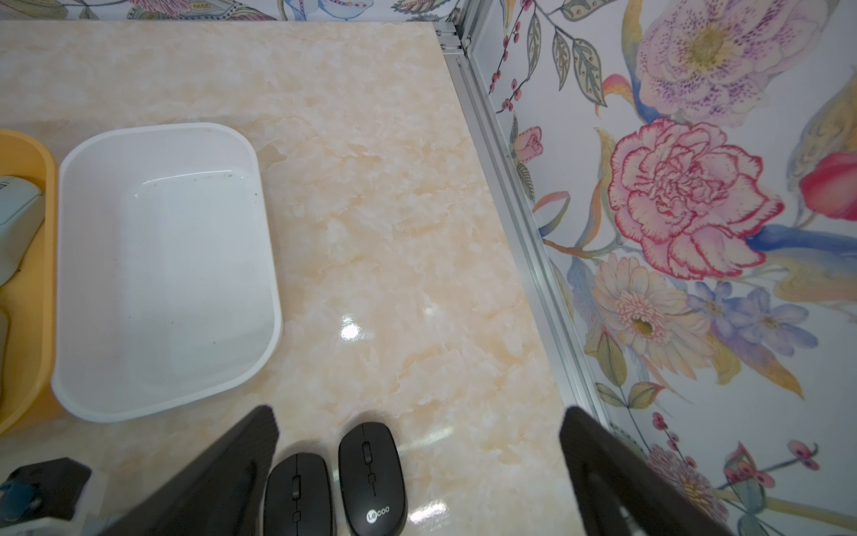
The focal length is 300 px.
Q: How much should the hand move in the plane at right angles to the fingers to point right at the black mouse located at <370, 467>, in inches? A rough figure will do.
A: Left 2 in, down 8 in.
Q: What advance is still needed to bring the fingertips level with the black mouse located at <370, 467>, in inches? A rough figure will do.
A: About 4 in.
